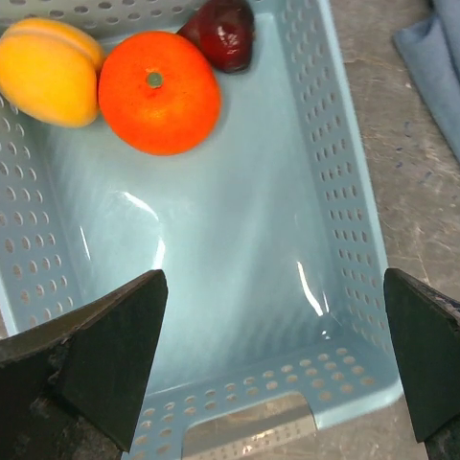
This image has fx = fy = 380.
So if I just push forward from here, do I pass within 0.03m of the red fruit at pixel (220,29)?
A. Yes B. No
B
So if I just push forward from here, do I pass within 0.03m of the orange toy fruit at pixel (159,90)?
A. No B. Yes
A
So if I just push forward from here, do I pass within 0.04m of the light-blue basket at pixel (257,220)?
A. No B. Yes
A
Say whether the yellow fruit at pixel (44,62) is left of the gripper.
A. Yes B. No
A
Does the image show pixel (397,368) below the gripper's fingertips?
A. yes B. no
A
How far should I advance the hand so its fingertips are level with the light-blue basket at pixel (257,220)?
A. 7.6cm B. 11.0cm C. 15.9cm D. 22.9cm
B
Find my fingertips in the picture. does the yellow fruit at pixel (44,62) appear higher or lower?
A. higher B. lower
A
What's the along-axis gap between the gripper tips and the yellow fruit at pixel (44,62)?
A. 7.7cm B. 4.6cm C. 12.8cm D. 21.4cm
C
